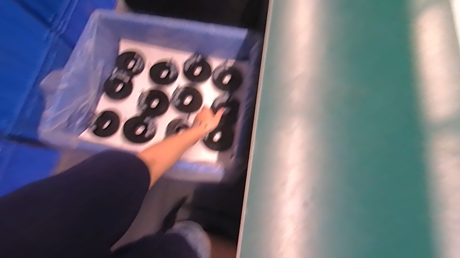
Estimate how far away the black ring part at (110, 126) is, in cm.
62.7
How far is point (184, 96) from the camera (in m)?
0.628
